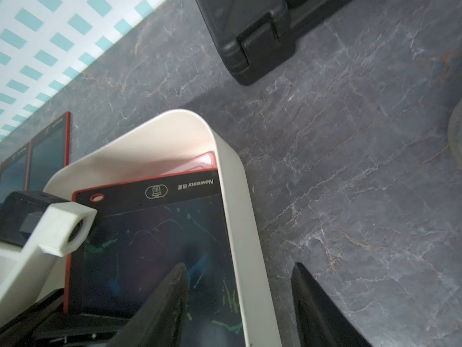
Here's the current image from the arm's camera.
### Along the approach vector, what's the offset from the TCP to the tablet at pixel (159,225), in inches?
2.8

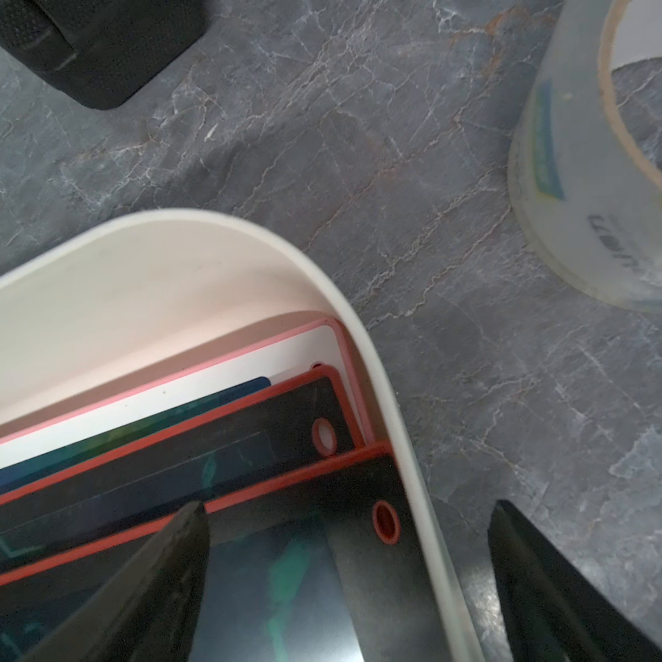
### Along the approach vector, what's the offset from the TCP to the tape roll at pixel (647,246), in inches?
1.1

